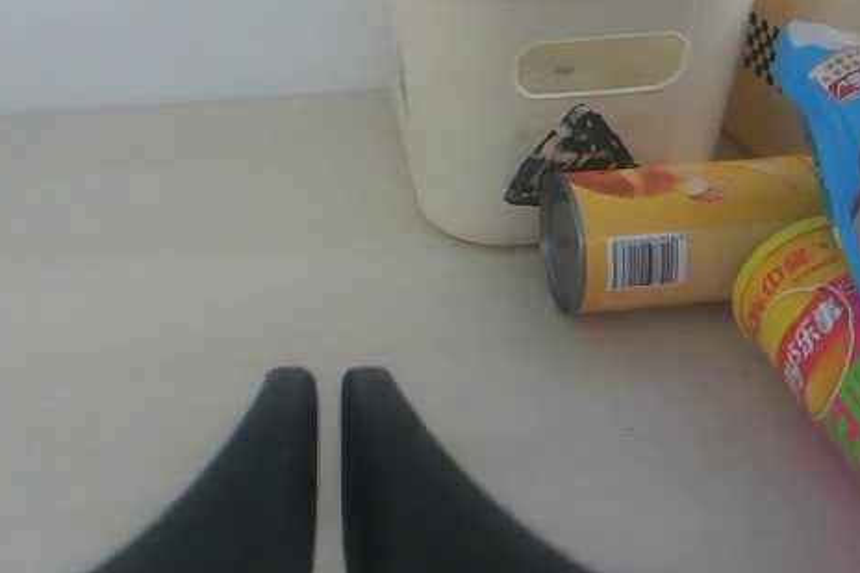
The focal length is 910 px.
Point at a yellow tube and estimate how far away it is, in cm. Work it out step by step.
Pixel: (690, 254)
Edge pixels: (541, 247), (790, 225)
Span in pixels = sqrt((790 - 541)^2 + (247 - 225)^2) = 250 px
True span: about 11.4 cm
Distance from the camera = focal length * true span / span in pixels = 910 * 11.4 / 250 = 41.5 cm
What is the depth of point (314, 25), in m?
0.668
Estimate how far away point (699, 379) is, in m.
0.406
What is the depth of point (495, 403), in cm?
40.0
